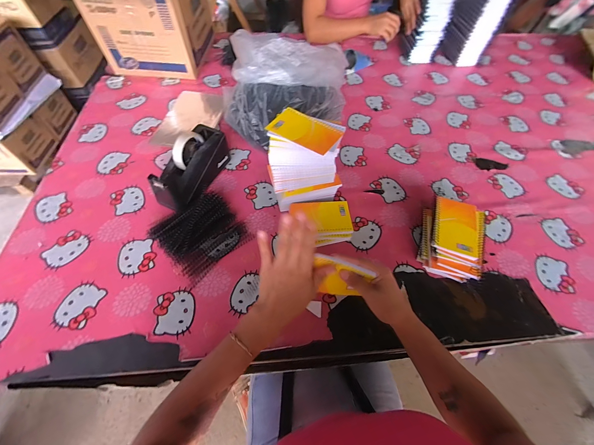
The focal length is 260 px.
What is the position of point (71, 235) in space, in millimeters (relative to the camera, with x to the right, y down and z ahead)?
(-496, 28, 566)

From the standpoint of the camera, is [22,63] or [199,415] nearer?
[199,415]

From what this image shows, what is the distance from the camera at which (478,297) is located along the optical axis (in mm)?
524

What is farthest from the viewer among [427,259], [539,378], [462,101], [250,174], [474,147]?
[539,378]

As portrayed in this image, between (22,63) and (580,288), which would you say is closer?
(580,288)

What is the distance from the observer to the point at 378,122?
81.6 cm

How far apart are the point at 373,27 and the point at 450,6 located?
25.3cm

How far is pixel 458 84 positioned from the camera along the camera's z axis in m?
0.990

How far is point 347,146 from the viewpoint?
757mm

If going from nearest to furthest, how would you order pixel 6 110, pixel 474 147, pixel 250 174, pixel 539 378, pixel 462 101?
pixel 250 174 < pixel 474 147 < pixel 462 101 < pixel 539 378 < pixel 6 110

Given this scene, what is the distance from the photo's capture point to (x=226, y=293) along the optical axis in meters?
0.507

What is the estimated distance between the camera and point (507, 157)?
2.530 ft

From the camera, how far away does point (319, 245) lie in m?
0.578

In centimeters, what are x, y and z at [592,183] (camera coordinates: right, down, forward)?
(86.6, -11.5, 75.5)

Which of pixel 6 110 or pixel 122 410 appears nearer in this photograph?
pixel 122 410

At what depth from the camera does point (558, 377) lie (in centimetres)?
135.6

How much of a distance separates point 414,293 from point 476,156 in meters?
0.506

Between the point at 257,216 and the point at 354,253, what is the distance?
0.236 meters

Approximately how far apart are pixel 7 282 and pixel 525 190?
48.32 inches

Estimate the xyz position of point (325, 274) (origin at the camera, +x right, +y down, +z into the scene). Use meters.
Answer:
(0.045, 0.082, 0.403)

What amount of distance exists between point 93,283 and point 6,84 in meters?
1.854

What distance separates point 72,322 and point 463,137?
1082 millimetres

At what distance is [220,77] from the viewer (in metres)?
0.900
